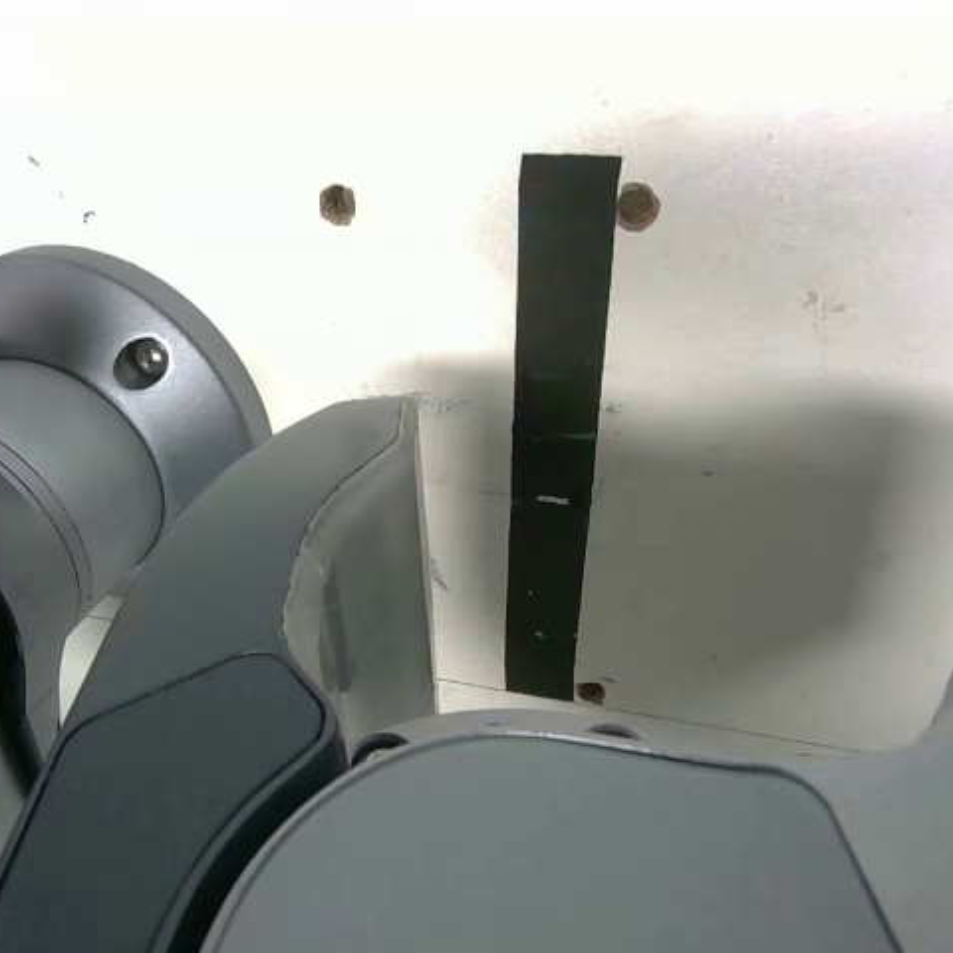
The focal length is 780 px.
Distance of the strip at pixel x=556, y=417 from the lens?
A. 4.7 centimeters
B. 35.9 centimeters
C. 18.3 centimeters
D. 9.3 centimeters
C
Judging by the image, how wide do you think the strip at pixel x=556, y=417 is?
2.0 centimeters
